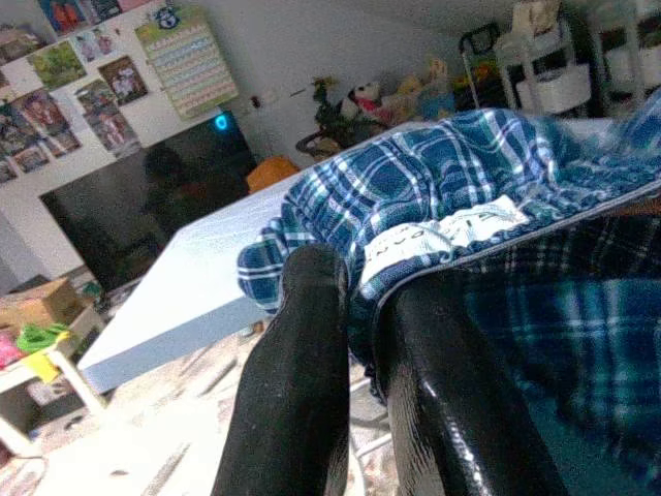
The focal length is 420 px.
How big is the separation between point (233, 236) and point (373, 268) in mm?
773

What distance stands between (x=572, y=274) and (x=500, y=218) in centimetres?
2.9

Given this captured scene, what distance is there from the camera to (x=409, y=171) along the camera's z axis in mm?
127

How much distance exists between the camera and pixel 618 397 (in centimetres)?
10.0

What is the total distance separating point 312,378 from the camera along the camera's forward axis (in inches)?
2.37

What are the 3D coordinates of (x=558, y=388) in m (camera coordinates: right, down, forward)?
(0.057, 0.035, 0.104)

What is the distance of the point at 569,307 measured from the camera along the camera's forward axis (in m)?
0.105

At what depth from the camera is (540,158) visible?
0.382 ft

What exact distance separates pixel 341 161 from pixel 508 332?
0.076m

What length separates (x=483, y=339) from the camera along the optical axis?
6.5 centimetres

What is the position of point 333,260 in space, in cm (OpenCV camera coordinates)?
(0.0, 0.3, 7.7)

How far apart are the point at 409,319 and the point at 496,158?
0.262ft

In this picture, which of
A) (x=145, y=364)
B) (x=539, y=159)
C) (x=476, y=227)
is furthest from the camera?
(x=145, y=364)

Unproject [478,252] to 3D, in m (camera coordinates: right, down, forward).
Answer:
(0.028, 0.001, 0.081)

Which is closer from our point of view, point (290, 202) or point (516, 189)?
point (516, 189)

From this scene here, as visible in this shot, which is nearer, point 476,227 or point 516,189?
point 476,227

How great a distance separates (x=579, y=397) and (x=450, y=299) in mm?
60

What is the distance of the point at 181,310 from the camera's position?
0.565 m

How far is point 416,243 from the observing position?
3.28 inches

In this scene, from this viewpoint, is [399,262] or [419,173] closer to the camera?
[399,262]

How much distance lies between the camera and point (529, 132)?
0.123 m

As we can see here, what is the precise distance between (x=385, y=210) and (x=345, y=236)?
0.014 m

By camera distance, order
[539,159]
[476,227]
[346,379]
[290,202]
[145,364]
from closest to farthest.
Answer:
[346,379], [476,227], [539,159], [290,202], [145,364]
